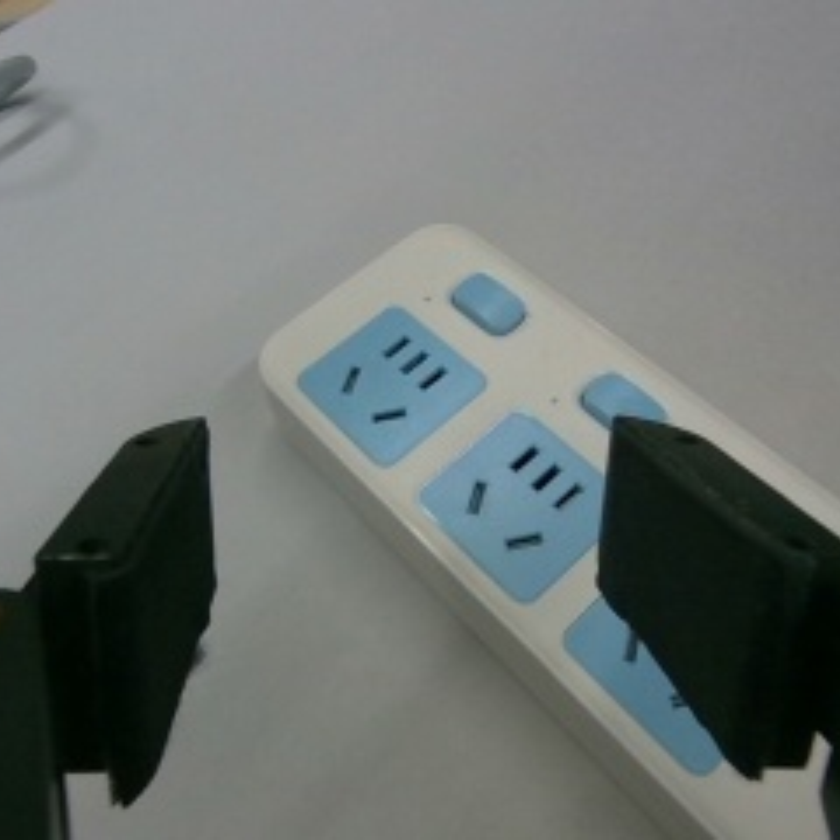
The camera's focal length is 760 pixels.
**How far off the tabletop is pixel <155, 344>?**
0.0 cm

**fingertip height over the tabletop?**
8.2 cm

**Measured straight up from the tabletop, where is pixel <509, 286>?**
3.0 cm

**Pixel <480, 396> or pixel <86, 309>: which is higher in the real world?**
Pixel <480, 396>

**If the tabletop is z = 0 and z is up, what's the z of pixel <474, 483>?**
3.0 cm

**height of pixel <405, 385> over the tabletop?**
3.0 cm

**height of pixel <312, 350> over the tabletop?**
3.0 cm

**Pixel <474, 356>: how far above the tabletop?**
3.0 cm

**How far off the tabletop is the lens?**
18.5 cm

